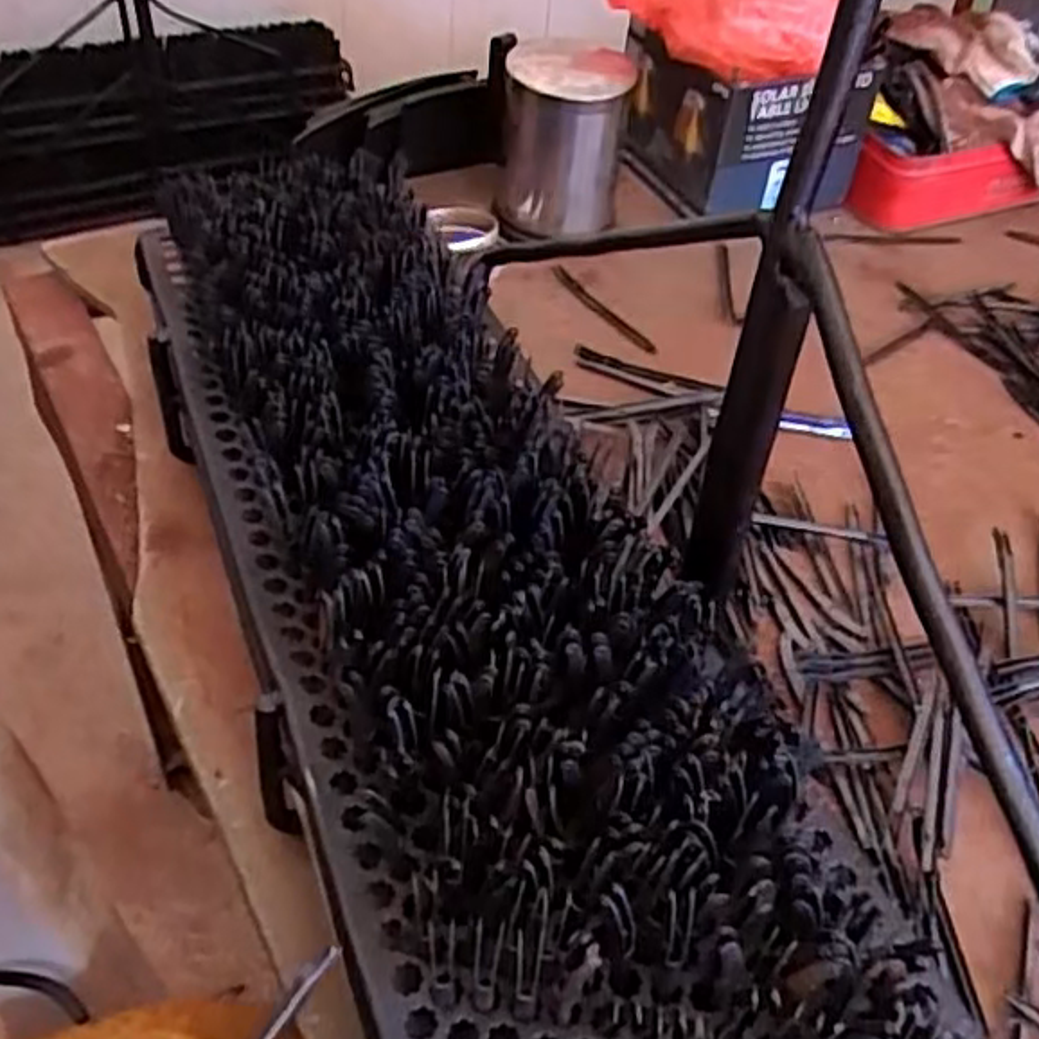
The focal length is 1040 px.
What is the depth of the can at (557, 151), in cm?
68.4
